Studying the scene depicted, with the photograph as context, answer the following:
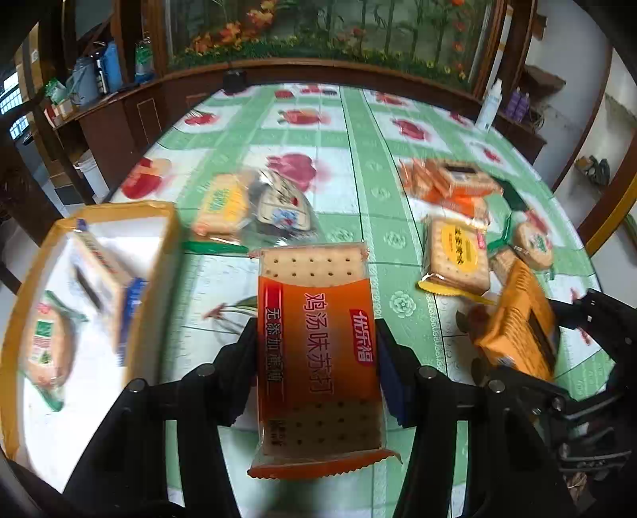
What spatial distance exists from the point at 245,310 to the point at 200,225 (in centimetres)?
8.6

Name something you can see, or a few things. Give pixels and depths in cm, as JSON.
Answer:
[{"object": "green fruit-print tablecloth", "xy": [358, 167], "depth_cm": 29.0}, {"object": "yellow box", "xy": [157, 279], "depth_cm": 14.0}, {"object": "orange soda cracker pack", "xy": [318, 339], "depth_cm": 10.4}]

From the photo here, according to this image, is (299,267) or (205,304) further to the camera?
(205,304)

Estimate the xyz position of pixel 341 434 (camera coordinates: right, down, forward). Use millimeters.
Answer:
(11, 71, 83)

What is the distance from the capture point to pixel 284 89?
0.481 metres

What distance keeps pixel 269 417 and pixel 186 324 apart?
0.363ft

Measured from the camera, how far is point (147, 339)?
0.394 feet

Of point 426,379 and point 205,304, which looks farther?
point 205,304

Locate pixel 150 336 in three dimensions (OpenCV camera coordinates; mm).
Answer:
(-106, 47, 126)

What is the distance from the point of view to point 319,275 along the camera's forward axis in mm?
121

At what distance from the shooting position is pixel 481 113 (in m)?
0.468

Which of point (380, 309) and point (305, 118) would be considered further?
point (305, 118)

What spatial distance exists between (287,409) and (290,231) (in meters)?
0.135

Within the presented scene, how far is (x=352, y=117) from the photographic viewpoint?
39.2 centimetres

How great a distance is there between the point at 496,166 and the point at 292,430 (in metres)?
0.543

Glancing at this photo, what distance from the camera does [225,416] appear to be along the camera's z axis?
66 millimetres

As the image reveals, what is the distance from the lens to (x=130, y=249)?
0.612ft

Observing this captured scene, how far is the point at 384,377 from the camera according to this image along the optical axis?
90mm
